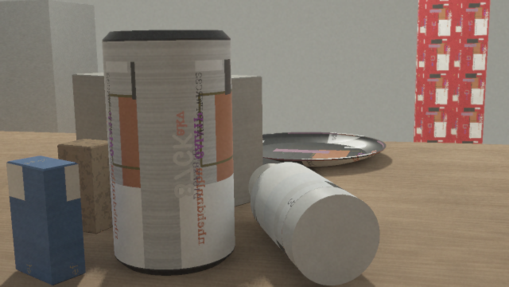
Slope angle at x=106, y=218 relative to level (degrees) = 90
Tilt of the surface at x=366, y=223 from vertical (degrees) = 0
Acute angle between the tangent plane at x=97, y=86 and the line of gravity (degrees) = 0
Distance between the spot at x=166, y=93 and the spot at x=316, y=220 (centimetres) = 9.2
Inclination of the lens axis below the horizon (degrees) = 10
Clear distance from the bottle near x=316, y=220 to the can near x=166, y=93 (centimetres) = 1.4
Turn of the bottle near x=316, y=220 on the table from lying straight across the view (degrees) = 75
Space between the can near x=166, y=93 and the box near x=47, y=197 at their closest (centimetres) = 1.7
